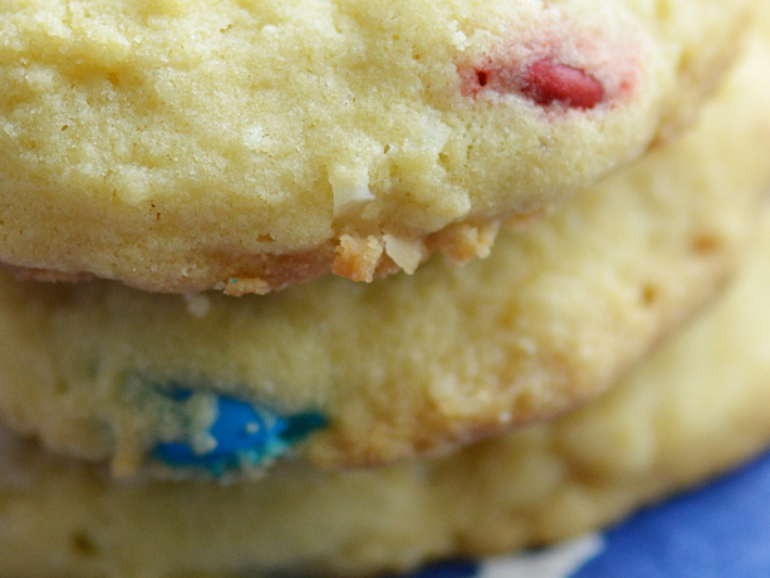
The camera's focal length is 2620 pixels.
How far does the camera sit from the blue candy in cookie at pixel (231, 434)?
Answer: 183mm
